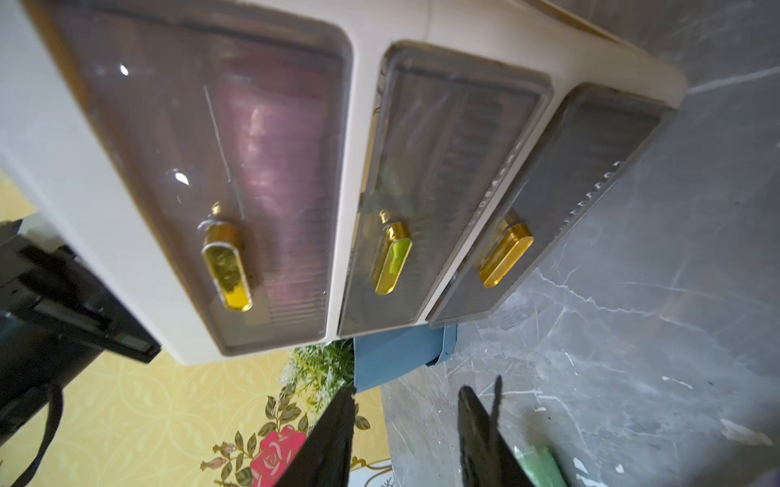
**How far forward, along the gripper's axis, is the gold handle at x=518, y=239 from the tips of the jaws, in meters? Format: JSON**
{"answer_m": 0.073}

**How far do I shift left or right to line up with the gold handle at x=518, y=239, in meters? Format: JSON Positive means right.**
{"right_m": 0.064}

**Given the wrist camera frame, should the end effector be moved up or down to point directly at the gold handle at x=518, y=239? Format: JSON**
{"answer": "up"}

